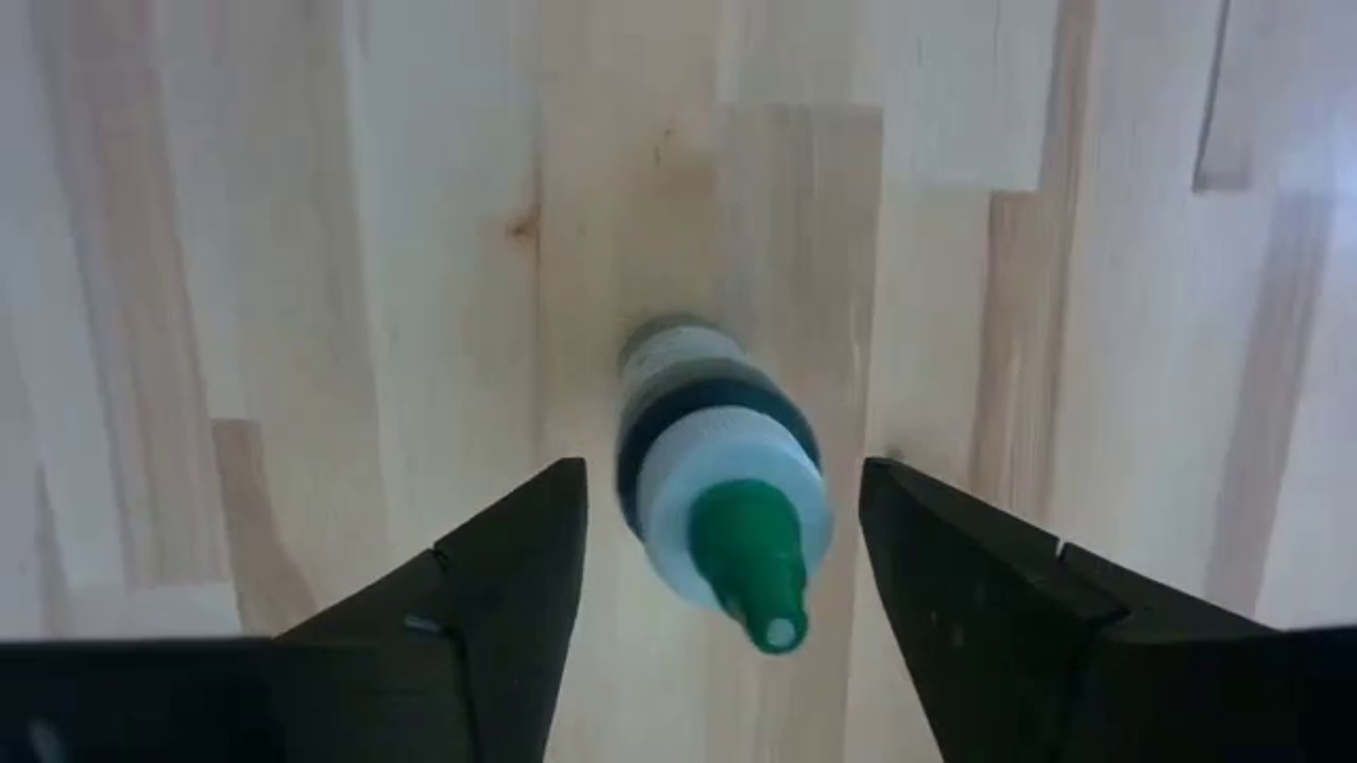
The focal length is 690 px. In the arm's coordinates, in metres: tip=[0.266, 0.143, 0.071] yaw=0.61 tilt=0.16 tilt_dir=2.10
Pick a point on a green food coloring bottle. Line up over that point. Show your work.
Green food coloring bottle: pixel (713, 486)
Where the gripper would land: (742, 495)
Gap right in the picture: about -0.005 m
Gap up in the picture: about 0.007 m
Picture right, in the arm's axes = (cos(yaw), sin(yaw)) = (cos(0.61), sin(0.61)) = (0.820, 0.573)
Picture up, in the arm's axes = (-sin(yaw), cos(yaw)) = (-0.573, 0.820)
Move = gap right * picture right + gap up * picture up = -0.005 * (0.820, 0.573) + 0.007 * (-0.573, 0.820) = (-0.008, 0.003) m
Target = tip + move = (0.266, 0.143) + (-0.008, 0.003) = (0.258, 0.146) m
Distance to move = sqrt((-0.008)^2 + 0.003^2) = 0.009 m
Already lined up (within 0.02 m)? 0.009 < 0.02, so yes
